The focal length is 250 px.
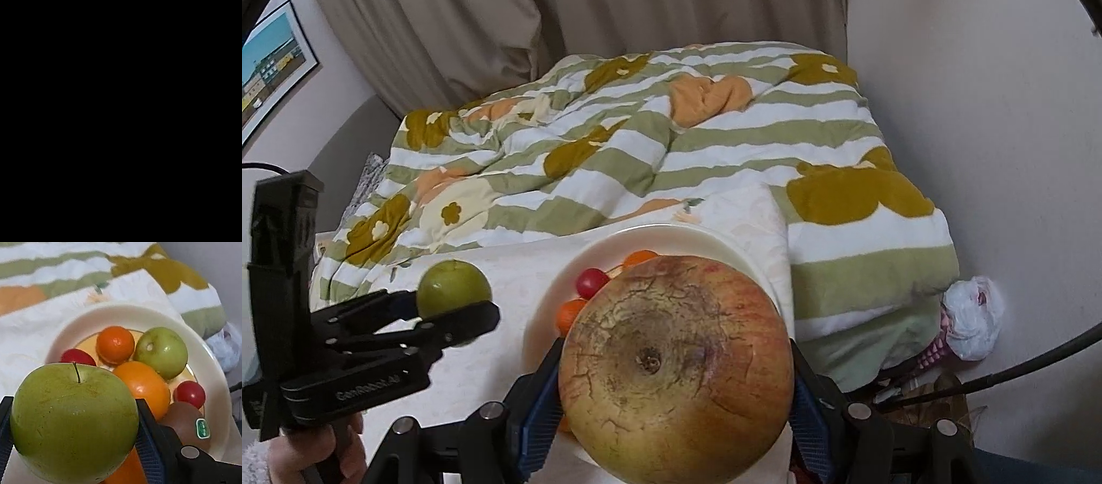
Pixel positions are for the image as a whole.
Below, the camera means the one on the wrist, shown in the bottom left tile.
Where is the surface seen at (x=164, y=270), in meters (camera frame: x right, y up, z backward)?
(0.098, 0.195, -0.514)

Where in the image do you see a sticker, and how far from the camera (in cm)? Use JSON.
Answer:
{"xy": [203, 429], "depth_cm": 20.9}

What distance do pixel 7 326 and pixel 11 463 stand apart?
5.75 inches

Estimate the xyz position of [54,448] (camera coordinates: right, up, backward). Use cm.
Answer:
(-2.1, -2.9, -7.9)

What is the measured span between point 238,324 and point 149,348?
2.067ft

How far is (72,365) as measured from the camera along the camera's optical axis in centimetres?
10.0

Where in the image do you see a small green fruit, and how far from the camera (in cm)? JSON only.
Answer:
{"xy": [161, 352], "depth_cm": 22.8}

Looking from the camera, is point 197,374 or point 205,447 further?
point 197,374

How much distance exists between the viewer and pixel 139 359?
0.781 ft

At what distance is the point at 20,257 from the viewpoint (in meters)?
0.53

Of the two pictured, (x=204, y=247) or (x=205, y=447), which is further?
(x=204, y=247)

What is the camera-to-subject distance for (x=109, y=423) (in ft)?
0.29

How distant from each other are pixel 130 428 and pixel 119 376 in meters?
0.10

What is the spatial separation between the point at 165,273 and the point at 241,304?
350 mm

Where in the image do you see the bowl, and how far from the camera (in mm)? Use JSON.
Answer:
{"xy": [215, 370], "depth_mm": 270}

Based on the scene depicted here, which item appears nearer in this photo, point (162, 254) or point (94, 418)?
point (94, 418)

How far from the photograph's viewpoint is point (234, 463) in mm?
255

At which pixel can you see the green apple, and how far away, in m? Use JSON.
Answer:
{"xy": [75, 423], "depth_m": 0.081}

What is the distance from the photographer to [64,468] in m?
0.08

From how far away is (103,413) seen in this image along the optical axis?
8.8 centimetres

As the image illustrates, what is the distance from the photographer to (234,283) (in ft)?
2.33
